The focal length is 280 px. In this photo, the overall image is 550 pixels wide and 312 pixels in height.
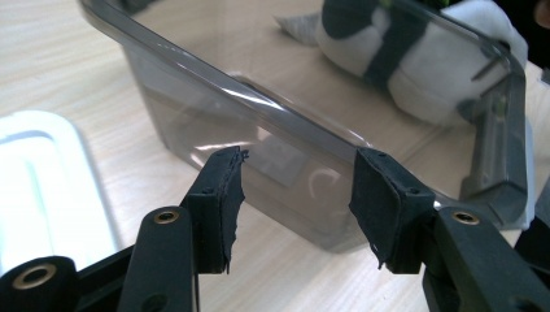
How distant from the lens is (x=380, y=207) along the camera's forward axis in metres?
0.082

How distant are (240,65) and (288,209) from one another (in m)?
0.184

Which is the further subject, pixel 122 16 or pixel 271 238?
pixel 271 238

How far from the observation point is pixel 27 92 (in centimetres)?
25.0

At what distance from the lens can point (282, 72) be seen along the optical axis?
12.98 inches

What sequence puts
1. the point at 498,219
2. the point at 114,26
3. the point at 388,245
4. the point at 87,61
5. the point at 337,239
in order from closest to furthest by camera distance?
the point at 388,245
the point at 498,219
the point at 114,26
the point at 337,239
the point at 87,61

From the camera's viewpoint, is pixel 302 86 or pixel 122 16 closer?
pixel 122 16

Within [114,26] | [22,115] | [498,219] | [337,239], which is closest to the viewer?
[498,219]

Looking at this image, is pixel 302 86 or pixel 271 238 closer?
pixel 271 238

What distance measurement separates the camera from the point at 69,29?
304 millimetres

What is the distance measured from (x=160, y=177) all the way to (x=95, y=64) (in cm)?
15.0

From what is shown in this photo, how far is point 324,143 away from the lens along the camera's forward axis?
10.8 centimetres

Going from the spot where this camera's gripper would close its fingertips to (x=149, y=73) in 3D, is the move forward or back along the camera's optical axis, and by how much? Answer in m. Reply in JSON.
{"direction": "forward", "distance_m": 0.054}

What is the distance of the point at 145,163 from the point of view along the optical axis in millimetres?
235

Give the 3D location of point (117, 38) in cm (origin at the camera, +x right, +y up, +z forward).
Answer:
(-7.2, 5.4, 12.8)

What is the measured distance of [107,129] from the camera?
0.245 metres

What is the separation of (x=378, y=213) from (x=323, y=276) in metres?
0.148

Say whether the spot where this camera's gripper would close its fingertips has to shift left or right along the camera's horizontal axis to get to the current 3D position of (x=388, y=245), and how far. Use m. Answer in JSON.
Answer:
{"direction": "right", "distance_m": 0.022}

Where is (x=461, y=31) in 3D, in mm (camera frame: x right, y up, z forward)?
(149, 99, 223)

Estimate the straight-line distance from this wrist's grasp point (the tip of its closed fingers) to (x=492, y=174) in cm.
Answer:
10.1

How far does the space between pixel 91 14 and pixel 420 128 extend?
0.298 meters

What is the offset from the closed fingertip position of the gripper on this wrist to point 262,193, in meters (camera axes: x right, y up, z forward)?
(-0.019, -0.021, 0.104)

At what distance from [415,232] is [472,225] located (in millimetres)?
13

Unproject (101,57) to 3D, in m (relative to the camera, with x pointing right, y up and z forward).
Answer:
(-0.180, 0.102, 0.290)

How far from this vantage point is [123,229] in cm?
20.4

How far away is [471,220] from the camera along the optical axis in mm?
67

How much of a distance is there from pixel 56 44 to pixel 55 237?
210mm
